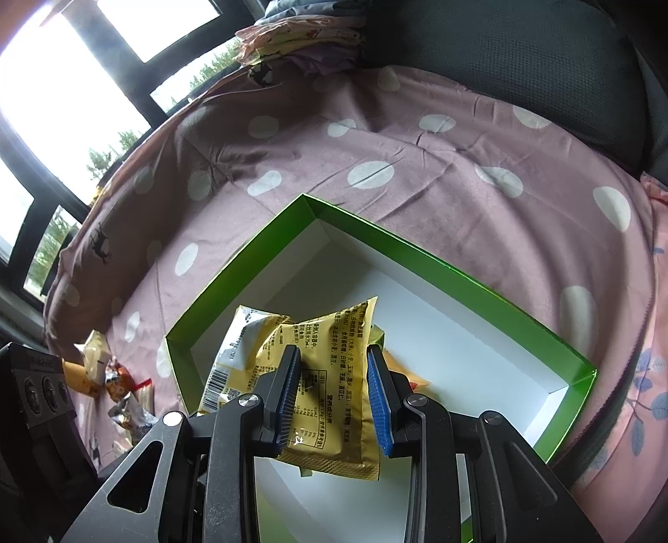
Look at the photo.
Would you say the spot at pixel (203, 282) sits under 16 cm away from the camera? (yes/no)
No

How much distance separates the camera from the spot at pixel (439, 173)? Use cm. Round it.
About 29 cm.

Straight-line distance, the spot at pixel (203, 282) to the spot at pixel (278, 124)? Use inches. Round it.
About 15 in apart.

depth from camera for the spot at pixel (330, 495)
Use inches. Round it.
6 in, roughly.

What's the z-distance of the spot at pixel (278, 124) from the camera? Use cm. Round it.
That's 48 cm.

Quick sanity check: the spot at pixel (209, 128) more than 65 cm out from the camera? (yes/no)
No

